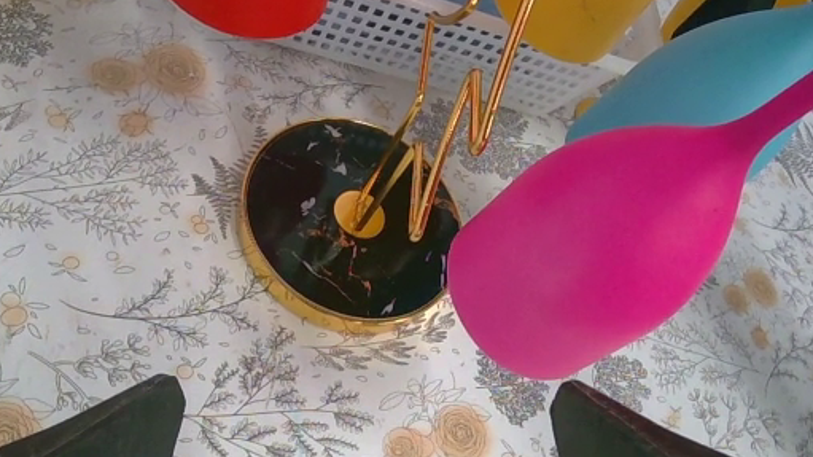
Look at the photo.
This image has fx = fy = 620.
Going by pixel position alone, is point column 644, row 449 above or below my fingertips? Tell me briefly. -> Point column 644, row 449 appears below the fingertips in the picture.
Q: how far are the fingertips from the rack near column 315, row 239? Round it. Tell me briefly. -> The rack near column 315, row 239 sits 25 cm from the gripper's fingertips.
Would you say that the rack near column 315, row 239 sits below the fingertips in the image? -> No.
